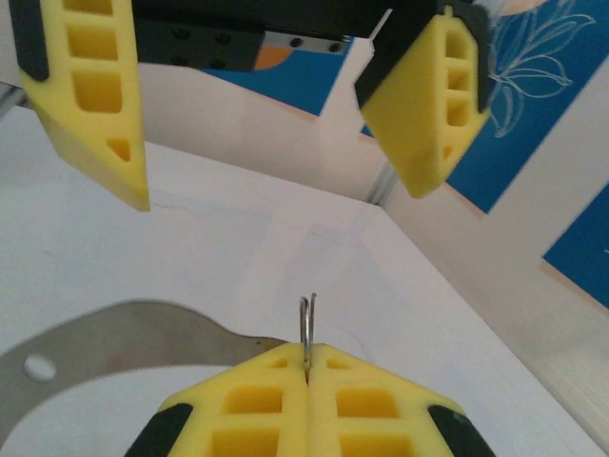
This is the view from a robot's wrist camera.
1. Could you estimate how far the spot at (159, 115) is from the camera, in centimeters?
66.7cm.
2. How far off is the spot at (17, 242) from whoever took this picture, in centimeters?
32.9cm.
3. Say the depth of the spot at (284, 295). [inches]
17.1in.
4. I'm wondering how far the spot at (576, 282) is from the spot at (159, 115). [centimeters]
72.1cm.
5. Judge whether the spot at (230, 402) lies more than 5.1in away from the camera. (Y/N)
N.
